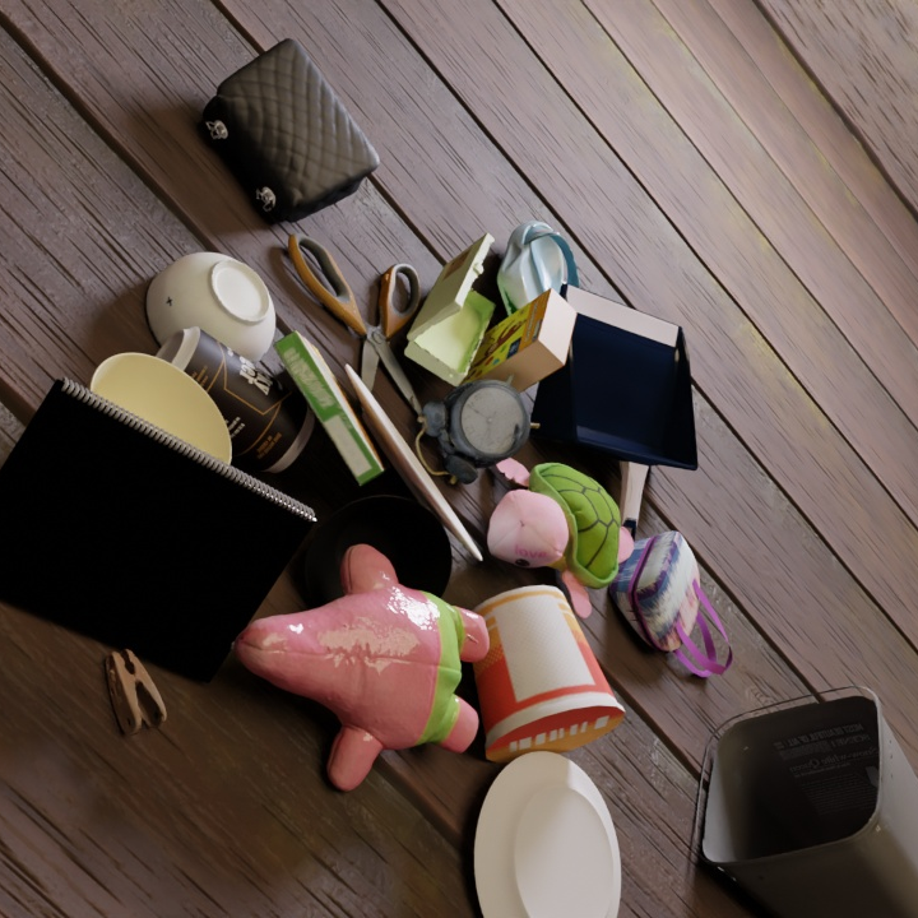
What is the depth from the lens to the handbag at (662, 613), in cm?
128.9
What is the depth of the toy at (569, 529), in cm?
118.1
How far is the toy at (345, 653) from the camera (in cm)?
90.5
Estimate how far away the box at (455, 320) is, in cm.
120.6
